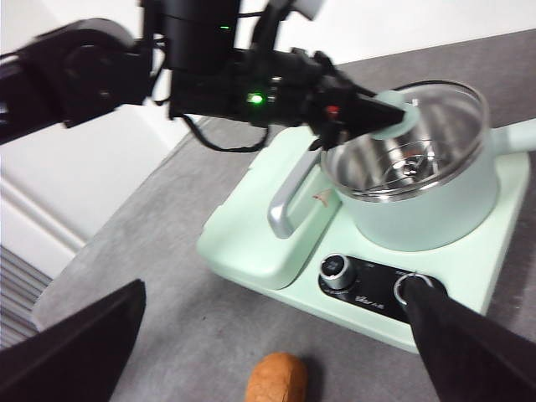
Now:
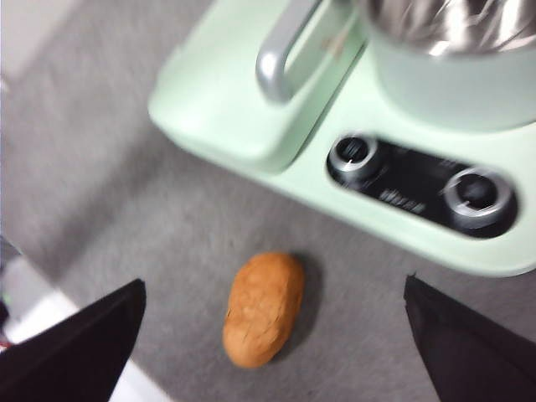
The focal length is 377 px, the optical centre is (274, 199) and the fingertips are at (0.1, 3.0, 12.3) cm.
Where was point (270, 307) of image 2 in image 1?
[276, 394]
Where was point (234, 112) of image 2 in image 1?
[254, 244]
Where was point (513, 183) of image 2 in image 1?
[444, 283]
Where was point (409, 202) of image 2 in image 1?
[375, 302]
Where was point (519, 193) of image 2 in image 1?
[448, 289]
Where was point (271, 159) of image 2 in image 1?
[279, 276]
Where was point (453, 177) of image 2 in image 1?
[400, 279]
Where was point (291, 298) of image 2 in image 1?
[295, 389]
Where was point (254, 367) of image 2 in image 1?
out of view
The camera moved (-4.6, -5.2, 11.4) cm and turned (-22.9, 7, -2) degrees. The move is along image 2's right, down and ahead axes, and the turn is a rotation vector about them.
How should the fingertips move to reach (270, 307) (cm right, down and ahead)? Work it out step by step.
In image 1: (276, 394)
Lens distortion: small
Without the rotation = (276, 394) rotated by (22.9, -7, 2) degrees = (228, 228)
Parallax in y = 228 - 307 = -79 px
Pixels from centre = 228 - 199 = 29 px
Depth = (focal length · move down - pixels from centre · move ahead) / parallax = (377 · (-5.2) - 29 · 11.4) / (-79) = (-1960.4 - 330.6) / (-79) = -2291 / (-79) = 29.0 cm
Right of the camera = (x - centre x) · depth / focal length = (270 - 274) · 29.0 / 377 = -0.3 cm
Down from the camera = (y - centre y) · depth / focal length = (307 - 199) · 29.0 / 377 = 8.3 cm
From the fingertips = (right, down, depth) - fingertips = (-0.3, 8.3, 29.0) - (0.1, 3.0, 12.3) = (-0.4, 5.3, 16.7) cm
Between the fingers? no
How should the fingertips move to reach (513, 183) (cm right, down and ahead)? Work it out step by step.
In image 1: (444, 283)
Lens distortion: small
Without the rotation = (444, 283) rotated by (22.9, -7, 2) degrees = (389, 135)
Parallax in x = 389 - 513 = -124 px
Pixels from centre = 389 - 274 = 115 px
Depth = (focal length · move right - pixels from centre · move ahead) / parallax = (377 · (-4.6) - 115 · 11.4) / (-124) = (-1734.2 - 1311) / (-124) = -3045.2 / (-124) = 24.6 cm
Right of the camera = (x - centre x) · depth / focal length = (513 - 274) · 24.6 / 377 = 15.6 cm
Down from the camera = (y - centre y) · depth / focal length = (183 - 199) · 24.6 / 377 = -1.0 cm
From the fingertips = (right, down, depth) - fingertips = (15.6, -1.0, 24.6) - (0.1, 3.0, 12.3) = (15.5, -4.0, 12.3) cm
Between the fingers? no
